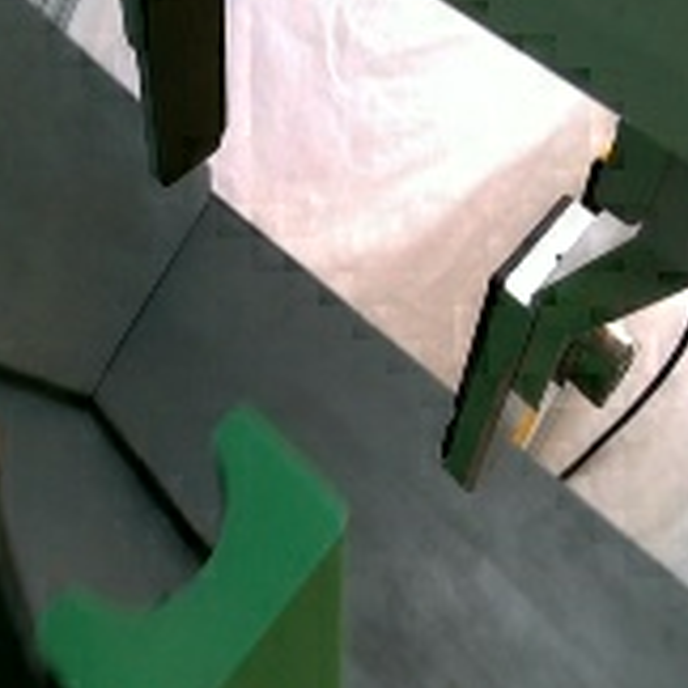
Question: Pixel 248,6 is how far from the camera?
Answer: 77 centimeters

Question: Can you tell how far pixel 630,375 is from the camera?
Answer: 54 centimeters

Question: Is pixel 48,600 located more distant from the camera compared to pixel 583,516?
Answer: No

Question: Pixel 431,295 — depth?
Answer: 61 centimeters

